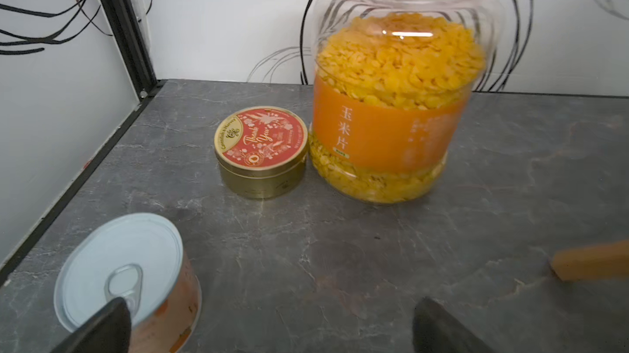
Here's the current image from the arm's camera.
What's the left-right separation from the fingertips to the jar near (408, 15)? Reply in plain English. Measured left/right from the fingertips, the jar near (408, 15) sits 8.7 cm right.
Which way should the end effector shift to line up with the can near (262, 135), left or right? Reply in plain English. Horizontally, the can near (262, 135) is offset from the gripper to the left.
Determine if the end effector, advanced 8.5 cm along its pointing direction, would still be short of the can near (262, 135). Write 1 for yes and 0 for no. 1
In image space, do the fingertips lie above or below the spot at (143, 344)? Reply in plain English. The fingertips appear above the spot at (143, 344) in the shot.
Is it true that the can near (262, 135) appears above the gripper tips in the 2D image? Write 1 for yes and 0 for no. 1.
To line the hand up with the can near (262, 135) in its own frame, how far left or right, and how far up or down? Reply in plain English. To center the can near (262, 135) on the tool axis, the gripper moves 1.0 cm left and 4.3 cm down.
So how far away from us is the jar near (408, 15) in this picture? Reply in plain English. Measured from the camera, the jar near (408, 15) is 18.9 cm away.
